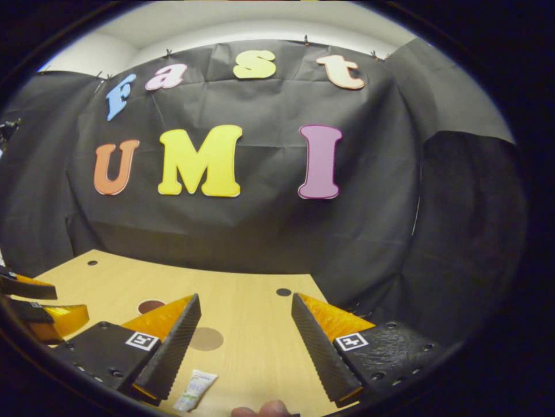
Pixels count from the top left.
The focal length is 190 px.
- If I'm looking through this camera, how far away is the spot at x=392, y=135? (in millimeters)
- 666 mm.
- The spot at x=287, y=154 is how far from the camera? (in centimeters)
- The depth is 65.7 cm.
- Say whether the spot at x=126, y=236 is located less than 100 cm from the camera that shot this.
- yes
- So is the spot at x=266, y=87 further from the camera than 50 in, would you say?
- no
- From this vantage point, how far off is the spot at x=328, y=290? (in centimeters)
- About 74.8 cm from the camera.
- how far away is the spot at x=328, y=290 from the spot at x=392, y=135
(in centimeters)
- It comes to 83.7 cm.
